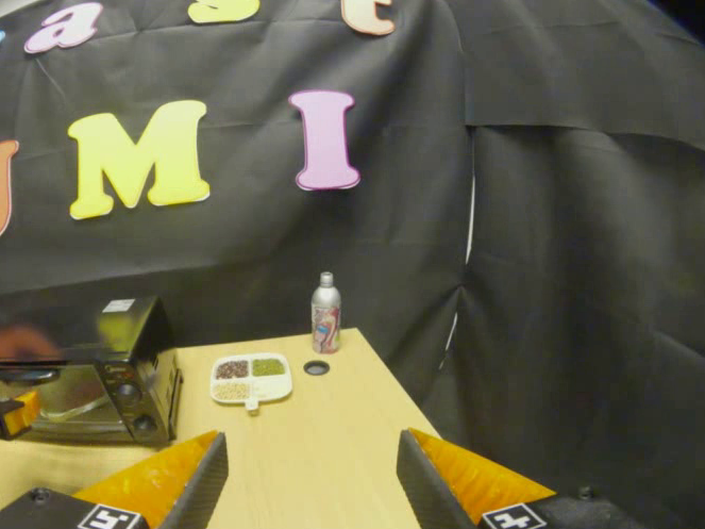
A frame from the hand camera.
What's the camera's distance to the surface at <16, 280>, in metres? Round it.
0.52 metres.
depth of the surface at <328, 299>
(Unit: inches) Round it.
28 inches.
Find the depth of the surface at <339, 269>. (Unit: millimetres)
922 millimetres.
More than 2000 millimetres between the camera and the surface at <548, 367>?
No.
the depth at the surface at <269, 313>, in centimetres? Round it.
87 centimetres.
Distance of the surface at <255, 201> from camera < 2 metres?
Yes.
